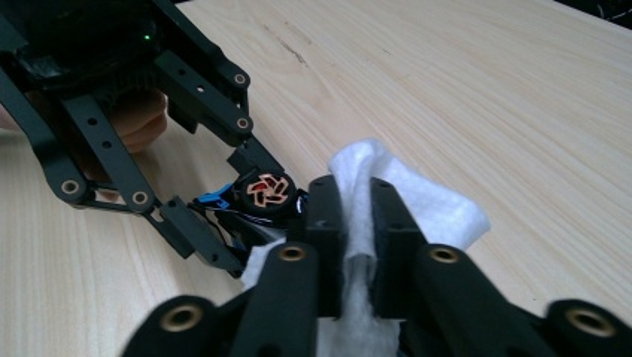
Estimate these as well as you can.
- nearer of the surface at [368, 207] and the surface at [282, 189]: surface at [368, 207]
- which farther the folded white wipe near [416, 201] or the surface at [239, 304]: folded white wipe near [416, 201]
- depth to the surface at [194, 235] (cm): 12.6
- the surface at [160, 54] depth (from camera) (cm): 13.9
